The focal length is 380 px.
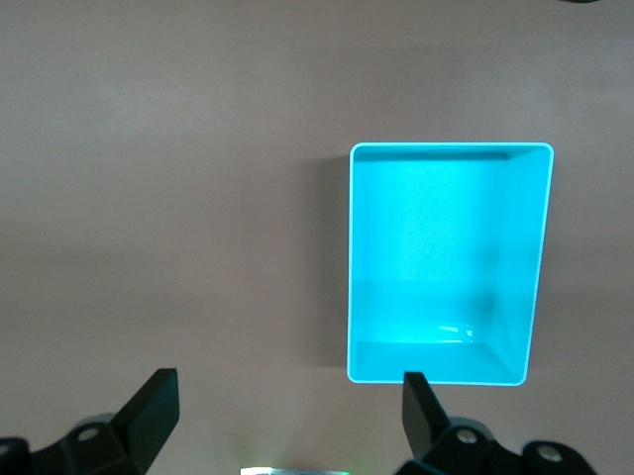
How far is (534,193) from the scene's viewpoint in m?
0.46

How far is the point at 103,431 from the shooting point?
10.8 cm

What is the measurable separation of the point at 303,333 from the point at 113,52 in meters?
0.48

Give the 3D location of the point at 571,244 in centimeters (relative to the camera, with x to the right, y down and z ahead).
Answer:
(35.9, 0.8, 54.2)

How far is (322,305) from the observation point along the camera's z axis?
58.0 cm

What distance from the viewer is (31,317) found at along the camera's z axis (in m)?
0.61

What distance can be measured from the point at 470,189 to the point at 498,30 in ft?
0.68

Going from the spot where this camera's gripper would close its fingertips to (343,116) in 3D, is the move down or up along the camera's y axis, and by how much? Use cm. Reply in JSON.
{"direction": "up", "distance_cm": 22.8}

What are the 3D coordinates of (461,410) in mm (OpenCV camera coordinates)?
(225, 273, 606)

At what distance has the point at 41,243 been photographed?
0.58 m

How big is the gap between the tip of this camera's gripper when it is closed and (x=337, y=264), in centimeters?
40.4

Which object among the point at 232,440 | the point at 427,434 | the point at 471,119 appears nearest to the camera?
the point at 427,434

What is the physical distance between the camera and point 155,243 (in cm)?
57.4

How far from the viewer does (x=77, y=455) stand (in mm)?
97

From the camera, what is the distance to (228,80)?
0.52 metres

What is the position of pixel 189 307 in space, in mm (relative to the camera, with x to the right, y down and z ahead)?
(-201, 106, 591)

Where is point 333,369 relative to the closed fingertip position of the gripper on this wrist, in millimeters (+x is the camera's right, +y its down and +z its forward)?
(33, 145, 437)

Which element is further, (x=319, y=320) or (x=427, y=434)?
(x=319, y=320)

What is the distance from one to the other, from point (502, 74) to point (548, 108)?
77 mm

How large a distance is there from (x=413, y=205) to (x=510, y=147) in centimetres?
14.4

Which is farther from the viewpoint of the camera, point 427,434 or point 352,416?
point 352,416

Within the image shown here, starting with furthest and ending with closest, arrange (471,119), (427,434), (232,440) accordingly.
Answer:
1. (232,440)
2. (471,119)
3. (427,434)

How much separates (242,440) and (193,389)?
121 mm

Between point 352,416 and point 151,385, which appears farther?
point 352,416

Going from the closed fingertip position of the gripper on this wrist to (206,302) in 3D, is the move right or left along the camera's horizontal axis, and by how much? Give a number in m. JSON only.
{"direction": "left", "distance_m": 0.163}

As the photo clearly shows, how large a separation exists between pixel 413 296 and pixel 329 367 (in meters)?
0.17

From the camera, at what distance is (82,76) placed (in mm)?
529
